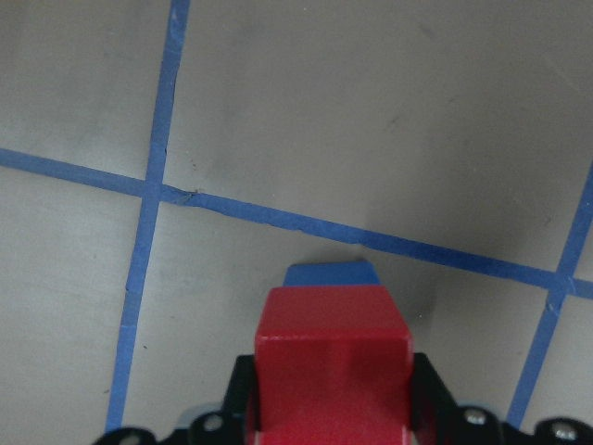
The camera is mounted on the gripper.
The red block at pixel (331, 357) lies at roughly 0.136 m from the camera.
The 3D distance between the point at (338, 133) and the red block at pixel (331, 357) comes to 0.134 m.
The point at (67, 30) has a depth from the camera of 0.231 m.
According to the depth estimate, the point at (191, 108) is 0.235 m from the camera.
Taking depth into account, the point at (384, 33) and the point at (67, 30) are 0.170 m apart.
